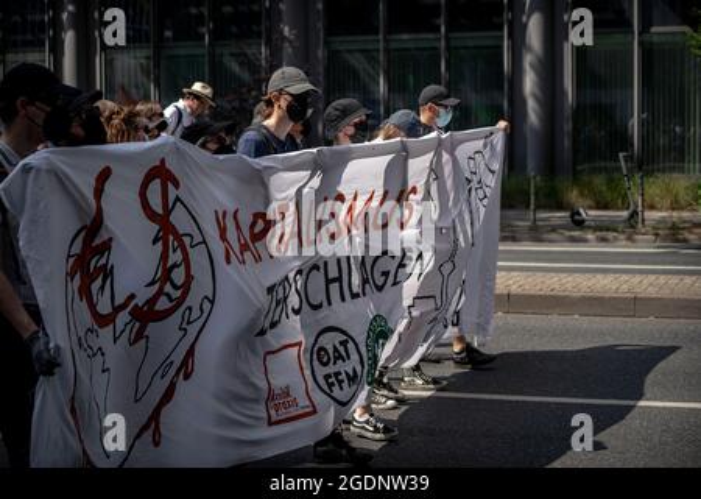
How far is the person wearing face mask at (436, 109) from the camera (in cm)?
998.4
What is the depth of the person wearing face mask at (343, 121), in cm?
805.5
